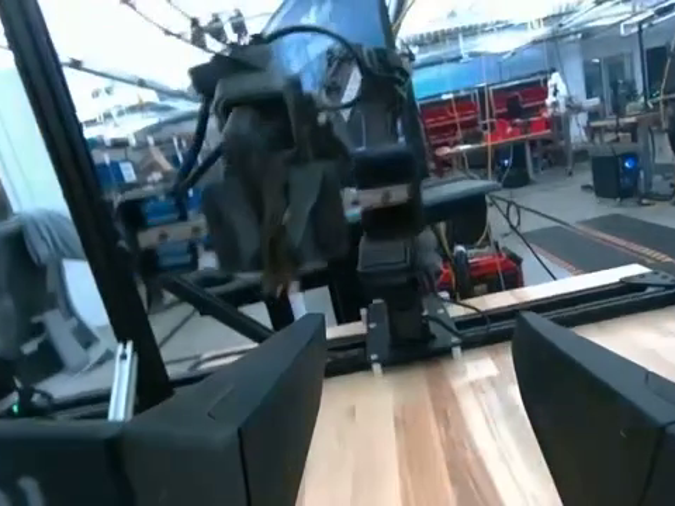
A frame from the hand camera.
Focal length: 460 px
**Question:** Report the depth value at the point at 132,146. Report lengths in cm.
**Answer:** 504.2

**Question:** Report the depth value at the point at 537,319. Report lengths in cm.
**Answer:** 9.5

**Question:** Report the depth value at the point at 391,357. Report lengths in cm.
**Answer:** 59.9

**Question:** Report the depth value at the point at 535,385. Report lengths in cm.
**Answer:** 8.9

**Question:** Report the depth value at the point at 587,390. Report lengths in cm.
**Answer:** 7.0

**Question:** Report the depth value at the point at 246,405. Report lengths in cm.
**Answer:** 6.4

